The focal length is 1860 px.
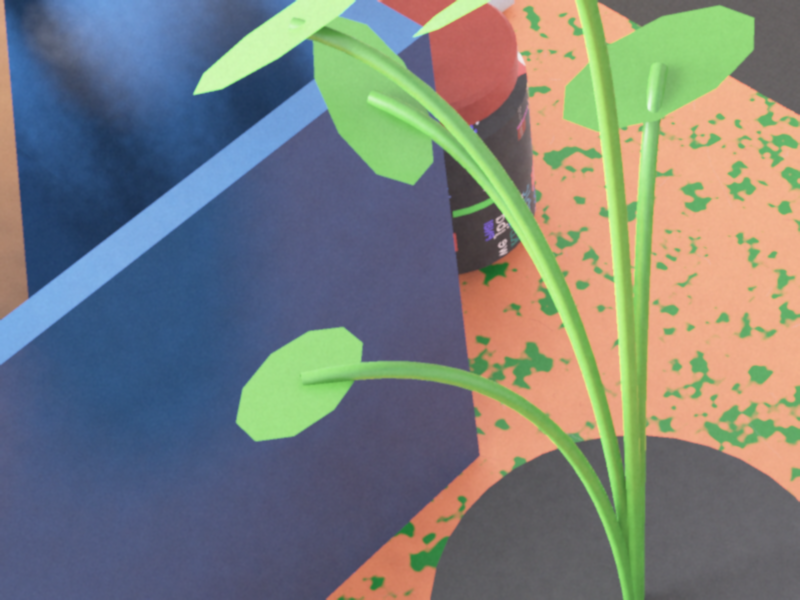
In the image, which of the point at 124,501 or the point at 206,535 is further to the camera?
the point at 206,535

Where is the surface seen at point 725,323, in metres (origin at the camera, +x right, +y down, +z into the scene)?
(0.131, 0.009, 0.747)

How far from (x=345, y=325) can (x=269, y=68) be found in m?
0.090

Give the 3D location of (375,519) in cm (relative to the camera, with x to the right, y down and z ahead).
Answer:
(-0.9, 8.0, 68.1)

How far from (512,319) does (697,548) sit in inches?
8.65

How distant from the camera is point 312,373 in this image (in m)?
0.431

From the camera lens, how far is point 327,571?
2.211 ft

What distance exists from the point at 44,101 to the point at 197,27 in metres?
0.173

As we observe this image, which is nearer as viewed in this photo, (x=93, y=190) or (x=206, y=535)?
(x=206, y=535)

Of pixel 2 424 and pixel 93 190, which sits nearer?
pixel 2 424

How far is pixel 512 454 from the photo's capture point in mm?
717

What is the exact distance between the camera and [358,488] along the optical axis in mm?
660

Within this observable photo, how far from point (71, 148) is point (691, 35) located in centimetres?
41.9

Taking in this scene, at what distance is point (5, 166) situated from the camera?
0.561 m

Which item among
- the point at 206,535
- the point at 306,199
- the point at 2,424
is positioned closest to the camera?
the point at 2,424

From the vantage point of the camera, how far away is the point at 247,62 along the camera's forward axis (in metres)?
0.409

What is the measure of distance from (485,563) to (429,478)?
0.456 feet

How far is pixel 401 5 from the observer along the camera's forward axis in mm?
741

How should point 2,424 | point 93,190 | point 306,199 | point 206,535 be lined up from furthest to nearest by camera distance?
point 93,190, point 206,535, point 306,199, point 2,424

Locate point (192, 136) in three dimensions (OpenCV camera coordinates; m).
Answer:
(-0.078, -0.061, 0.696)

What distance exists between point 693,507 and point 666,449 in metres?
0.023

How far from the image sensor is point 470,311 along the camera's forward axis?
2.508 ft

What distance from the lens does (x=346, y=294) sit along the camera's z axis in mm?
590
